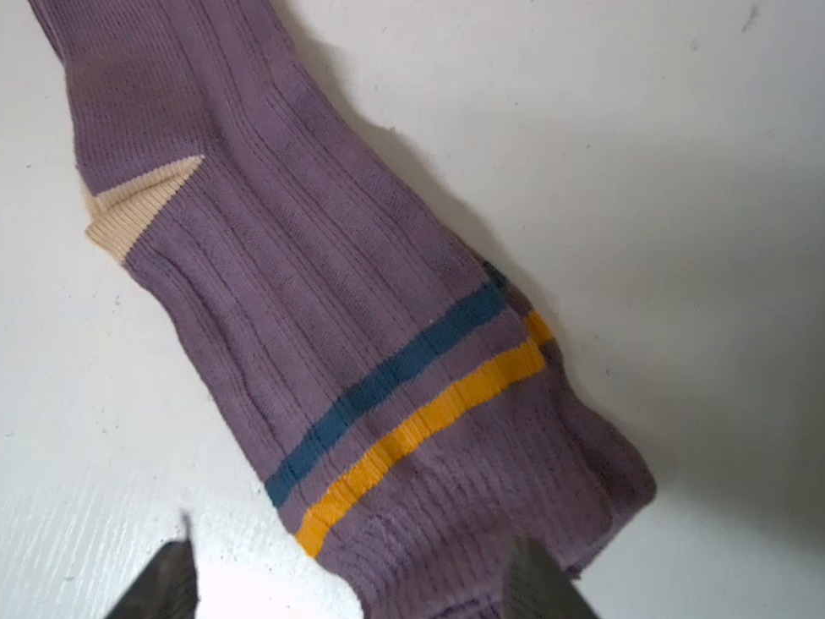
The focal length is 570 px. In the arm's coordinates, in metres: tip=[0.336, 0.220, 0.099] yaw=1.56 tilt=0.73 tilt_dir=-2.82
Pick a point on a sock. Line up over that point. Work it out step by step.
Sock: at (422, 445)
Spot straight below the gripper: (416, 491)
Offset right in the picture ≈ 0.002 m
Offset up in the picture ≈ 0.012 m
Picture right, in the arm's axes = (cos(yaw), sin(yaw)) = (cos(1.56), sin(1.56)) = (0.011, 1.000)
Picture up, in the arm's axes = (-sin(yaw), cos(yaw)) = (-1.000, 0.011)
Move = offset right · picture right + offset up · picture up = 0.002 · (0.011, 1.000) + 0.012 · (-1.000, 0.011) = (-0.012, 0.002) m
New position = tip + move = (0.336, 0.220) + (-0.012, 0.002) = (0.324, 0.222) m
Length of the move = √((-0.012)² + 0.002²) = 0.012 m
Lined up before moving (within 0.02 m)? 0.012 < 0.02, so yes
